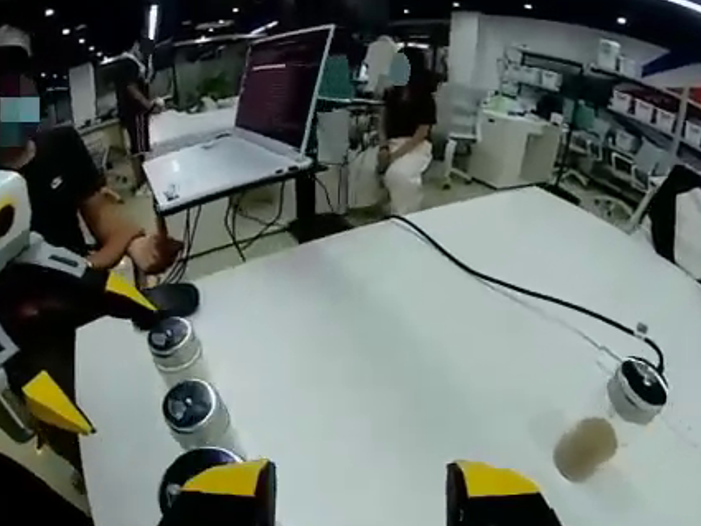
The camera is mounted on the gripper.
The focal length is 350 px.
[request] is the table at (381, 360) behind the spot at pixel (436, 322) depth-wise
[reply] No
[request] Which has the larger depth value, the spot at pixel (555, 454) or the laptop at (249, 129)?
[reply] The laptop at (249, 129)
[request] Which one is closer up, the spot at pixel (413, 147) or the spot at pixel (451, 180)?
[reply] The spot at pixel (413, 147)
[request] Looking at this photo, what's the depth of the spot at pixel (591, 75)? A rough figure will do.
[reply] Around 2403 mm
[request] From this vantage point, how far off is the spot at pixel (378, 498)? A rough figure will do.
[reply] Around 228 mm
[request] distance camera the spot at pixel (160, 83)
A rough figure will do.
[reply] Around 3303 mm
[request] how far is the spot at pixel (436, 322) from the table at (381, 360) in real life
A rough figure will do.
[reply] Around 97 mm
